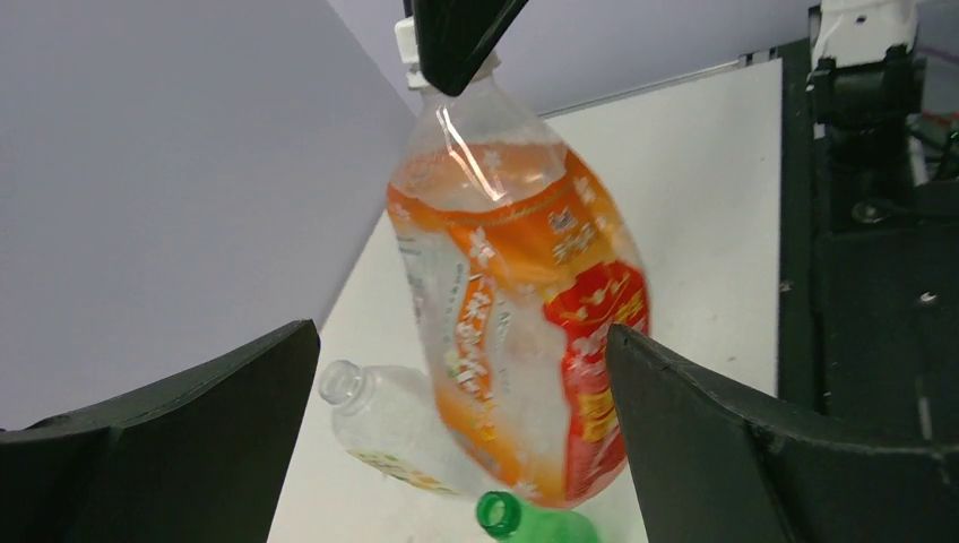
A horizontal line sweeps up the photo from the bottom edge. Which of the green bottle @ x=513, y=520 or the white cap @ x=404, y=28 does it touch first?
(A) the white cap
(B) the green bottle
Answer: (B) the green bottle
First claim: the white cap @ x=404, y=28 is nearer the camera than the green bottle @ x=513, y=520. Second claim: the green bottle @ x=513, y=520 is nearer the camera than the white cap @ x=404, y=28. Which is true, the first claim or the second claim?
(A) the second claim
(B) the first claim
Answer: (B) the first claim
Adding atmospheric haze in post, where far objects fade toward gray, which of the white cap @ x=404, y=28 or the green bottle @ x=513, y=520 would keep more of its original color?
(A) the white cap
(B) the green bottle
Answer: (A) the white cap
